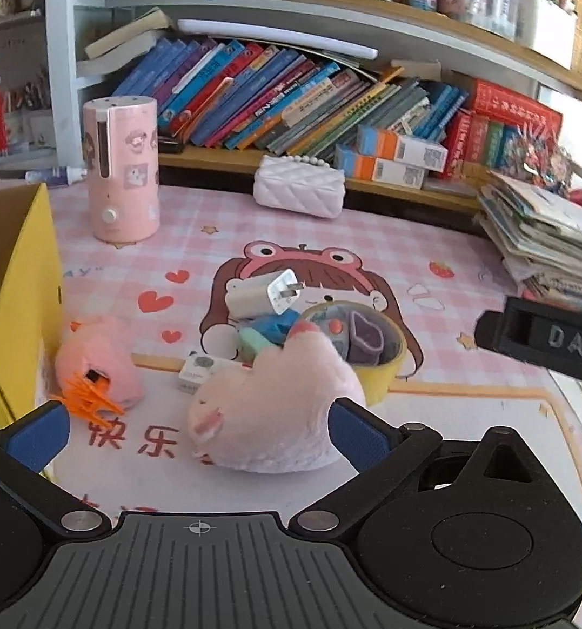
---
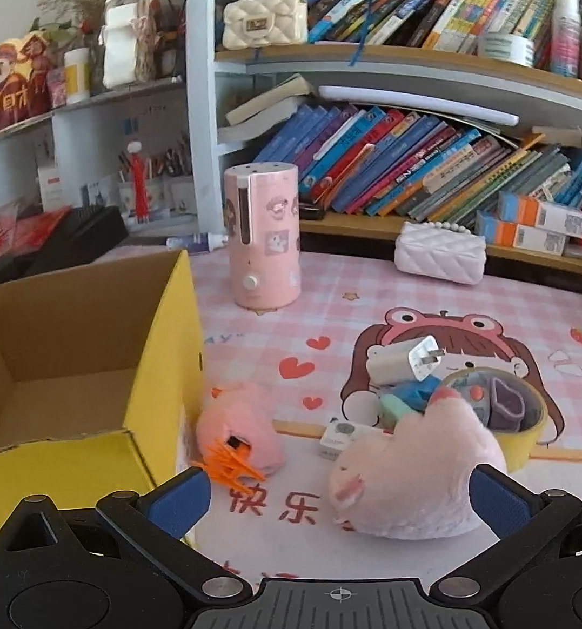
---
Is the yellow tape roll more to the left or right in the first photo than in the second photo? left
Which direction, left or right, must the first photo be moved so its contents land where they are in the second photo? right
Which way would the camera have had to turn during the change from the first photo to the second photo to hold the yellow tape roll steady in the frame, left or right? right
